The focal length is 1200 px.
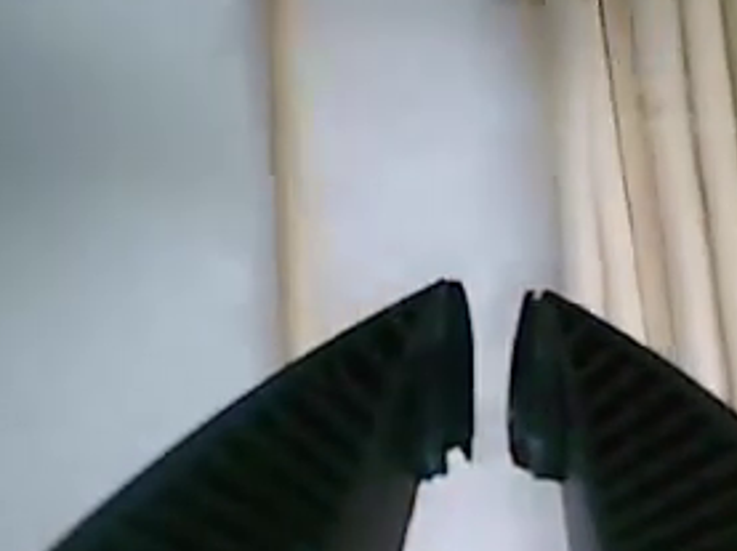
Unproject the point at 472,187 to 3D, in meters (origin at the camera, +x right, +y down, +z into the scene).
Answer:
(0.014, -0.012, 0.168)

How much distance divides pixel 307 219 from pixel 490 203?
0.084 ft

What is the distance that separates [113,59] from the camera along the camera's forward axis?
16.7 centimetres

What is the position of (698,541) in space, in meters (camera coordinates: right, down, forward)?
(0.026, 0.021, 0.094)

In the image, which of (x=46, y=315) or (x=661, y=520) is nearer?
(x=661, y=520)

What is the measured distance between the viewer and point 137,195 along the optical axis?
0.171 m

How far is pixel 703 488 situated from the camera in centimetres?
10.0

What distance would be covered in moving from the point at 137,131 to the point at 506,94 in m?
0.051

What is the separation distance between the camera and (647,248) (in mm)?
168

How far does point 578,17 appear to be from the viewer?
16.0 centimetres

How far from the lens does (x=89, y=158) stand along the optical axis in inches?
6.69

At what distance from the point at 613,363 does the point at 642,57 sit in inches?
2.28

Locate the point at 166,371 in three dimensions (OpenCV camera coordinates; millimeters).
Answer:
(-28, 13, 176)

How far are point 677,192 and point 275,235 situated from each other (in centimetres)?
5.7

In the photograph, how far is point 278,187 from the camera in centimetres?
16.9

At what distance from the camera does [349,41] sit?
164mm

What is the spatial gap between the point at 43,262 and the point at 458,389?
70 millimetres

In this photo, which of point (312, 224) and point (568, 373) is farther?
point (312, 224)

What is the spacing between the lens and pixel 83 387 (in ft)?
0.581

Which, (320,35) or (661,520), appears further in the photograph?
(320,35)

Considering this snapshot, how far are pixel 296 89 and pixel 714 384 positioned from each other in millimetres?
73
